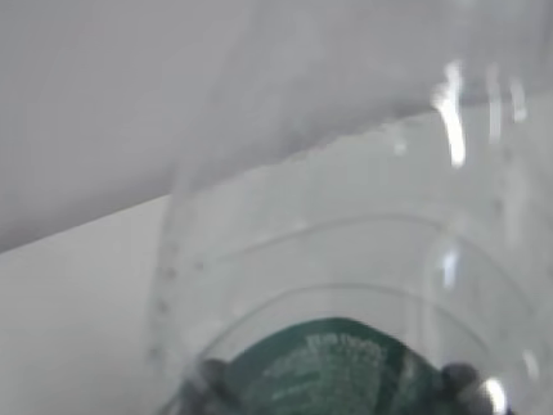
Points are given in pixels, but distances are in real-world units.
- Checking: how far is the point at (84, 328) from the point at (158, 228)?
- About 6.0 cm apart.
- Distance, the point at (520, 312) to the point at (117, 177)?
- ~18.3 cm
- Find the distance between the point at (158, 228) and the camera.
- Around 27.4 cm.
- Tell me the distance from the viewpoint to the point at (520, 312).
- That's 24.7 cm.
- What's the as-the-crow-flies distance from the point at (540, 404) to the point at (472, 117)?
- It comes to 20.9 cm.
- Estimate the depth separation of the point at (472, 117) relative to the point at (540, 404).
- Looks like 16.7 cm.
